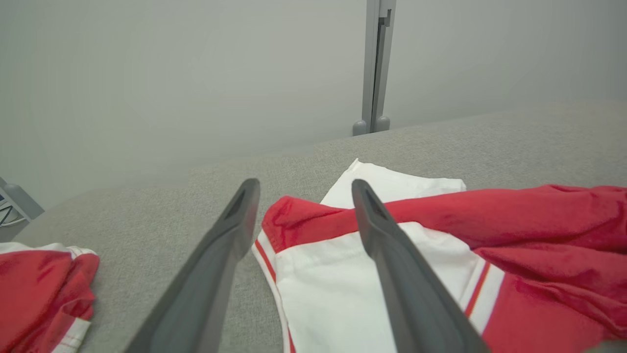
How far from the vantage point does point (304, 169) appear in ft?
1.045

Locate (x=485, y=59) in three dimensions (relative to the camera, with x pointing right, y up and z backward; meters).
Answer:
(0.458, 0.301, -0.619)

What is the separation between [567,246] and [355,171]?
191mm

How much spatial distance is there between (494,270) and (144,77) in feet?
2.165

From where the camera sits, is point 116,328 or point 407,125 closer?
point 116,328

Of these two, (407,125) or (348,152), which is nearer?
(348,152)

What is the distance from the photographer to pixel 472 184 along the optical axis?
25.8 centimetres

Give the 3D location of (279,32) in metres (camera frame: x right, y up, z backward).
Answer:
(-0.069, 0.299, -0.506)

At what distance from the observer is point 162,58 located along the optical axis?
495mm

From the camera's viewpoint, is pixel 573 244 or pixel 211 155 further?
pixel 211 155

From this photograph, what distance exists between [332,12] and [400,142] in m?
0.341

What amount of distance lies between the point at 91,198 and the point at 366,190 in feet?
1.391

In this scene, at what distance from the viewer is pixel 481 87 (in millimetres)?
668

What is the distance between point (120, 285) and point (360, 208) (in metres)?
0.238

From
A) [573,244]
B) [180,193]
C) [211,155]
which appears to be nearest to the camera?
[573,244]

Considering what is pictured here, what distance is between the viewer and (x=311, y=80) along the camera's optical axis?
22.70 inches

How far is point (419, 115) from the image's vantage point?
2.282 ft

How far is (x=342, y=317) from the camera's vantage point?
162mm

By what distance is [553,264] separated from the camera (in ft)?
0.510

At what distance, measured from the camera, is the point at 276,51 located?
1.729 ft

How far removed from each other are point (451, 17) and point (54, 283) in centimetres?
78.6

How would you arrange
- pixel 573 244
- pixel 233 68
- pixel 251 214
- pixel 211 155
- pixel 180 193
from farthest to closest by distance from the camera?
pixel 211 155 > pixel 233 68 > pixel 180 193 > pixel 573 244 > pixel 251 214

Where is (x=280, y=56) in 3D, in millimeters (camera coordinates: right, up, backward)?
(-71, 260, -533)
